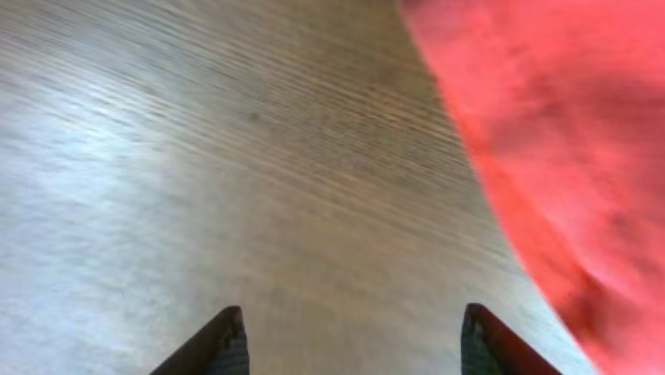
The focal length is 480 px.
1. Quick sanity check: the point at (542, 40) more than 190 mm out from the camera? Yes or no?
no
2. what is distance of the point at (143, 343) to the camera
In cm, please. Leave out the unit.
19.9
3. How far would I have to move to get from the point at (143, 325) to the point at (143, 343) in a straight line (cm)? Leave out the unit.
1.0
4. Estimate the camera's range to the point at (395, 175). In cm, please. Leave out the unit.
13.5
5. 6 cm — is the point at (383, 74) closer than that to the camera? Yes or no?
no
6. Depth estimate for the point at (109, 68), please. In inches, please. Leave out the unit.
5.5
